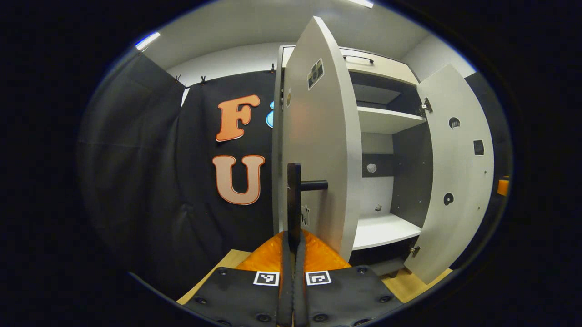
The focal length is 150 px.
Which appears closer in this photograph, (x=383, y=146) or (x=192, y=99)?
(x=383, y=146)

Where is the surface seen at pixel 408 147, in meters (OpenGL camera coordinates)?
(0.475, 0.080, -0.434)

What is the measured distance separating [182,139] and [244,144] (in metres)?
0.45

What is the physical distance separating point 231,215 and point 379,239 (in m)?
0.74

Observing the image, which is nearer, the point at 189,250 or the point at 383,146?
the point at 383,146

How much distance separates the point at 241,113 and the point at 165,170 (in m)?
0.64

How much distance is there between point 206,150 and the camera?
73.0 centimetres

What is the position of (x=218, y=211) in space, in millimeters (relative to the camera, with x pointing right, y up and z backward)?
(-420, -313, -741)

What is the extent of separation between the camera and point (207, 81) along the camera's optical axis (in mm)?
715

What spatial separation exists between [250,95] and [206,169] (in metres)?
0.54

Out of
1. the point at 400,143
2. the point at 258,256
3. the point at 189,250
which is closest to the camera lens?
the point at 258,256

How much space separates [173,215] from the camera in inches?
26.24

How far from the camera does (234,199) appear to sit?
736 millimetres

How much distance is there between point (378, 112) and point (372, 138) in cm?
23.2

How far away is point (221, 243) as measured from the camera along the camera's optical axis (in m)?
0.75

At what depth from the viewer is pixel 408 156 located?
1.457 ft

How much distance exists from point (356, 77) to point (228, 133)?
0.69 m

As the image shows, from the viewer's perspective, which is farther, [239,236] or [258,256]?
[239,236]

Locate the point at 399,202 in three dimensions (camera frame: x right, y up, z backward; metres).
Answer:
(0.488, -0.189, -0.494)

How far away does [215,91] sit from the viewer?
717mm

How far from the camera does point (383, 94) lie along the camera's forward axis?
47.5 cm

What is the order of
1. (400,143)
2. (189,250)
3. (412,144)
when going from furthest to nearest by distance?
(189,250) → (400,143) → (412,144)

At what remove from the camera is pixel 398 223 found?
0.43m
